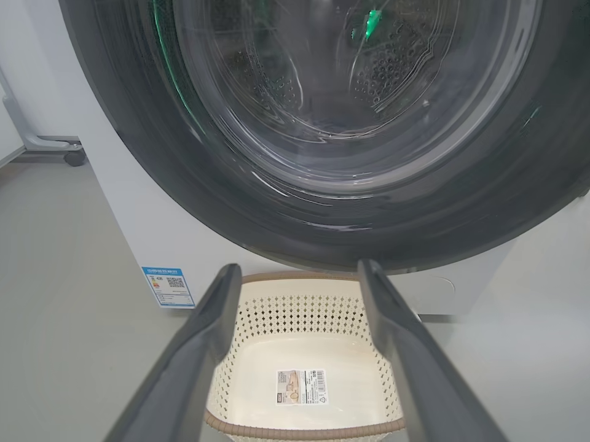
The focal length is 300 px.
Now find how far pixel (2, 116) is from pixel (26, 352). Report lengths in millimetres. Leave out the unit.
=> 887
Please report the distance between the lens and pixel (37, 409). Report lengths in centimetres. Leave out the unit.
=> 37.8
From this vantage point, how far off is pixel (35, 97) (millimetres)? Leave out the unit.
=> 936
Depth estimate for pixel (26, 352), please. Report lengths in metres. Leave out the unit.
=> 0.426
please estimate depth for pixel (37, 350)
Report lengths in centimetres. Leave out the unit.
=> 43.1
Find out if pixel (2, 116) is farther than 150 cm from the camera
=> nope
